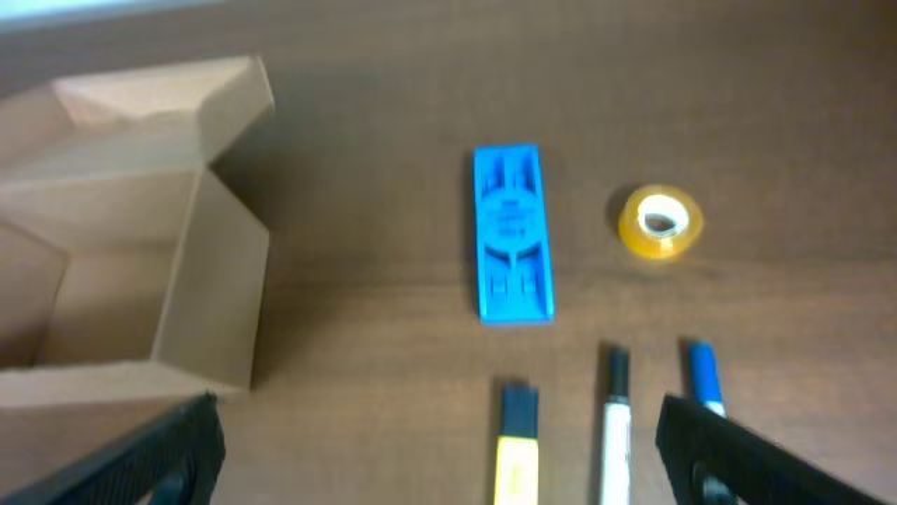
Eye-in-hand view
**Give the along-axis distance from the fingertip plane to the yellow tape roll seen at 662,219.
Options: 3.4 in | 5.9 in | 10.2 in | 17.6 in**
10.2 in

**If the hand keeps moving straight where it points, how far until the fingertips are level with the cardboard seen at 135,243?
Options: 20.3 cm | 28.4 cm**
28.4 cm

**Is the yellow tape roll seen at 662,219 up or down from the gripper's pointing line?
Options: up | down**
down

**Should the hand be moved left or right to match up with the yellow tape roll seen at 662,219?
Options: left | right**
right

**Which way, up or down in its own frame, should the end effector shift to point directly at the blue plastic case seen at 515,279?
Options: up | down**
down

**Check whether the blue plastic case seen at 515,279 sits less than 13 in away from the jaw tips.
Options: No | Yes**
Yes

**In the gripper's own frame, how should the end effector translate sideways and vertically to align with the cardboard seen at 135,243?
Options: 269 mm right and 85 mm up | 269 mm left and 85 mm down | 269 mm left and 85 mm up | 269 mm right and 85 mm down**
269 mm left and 85 mm down

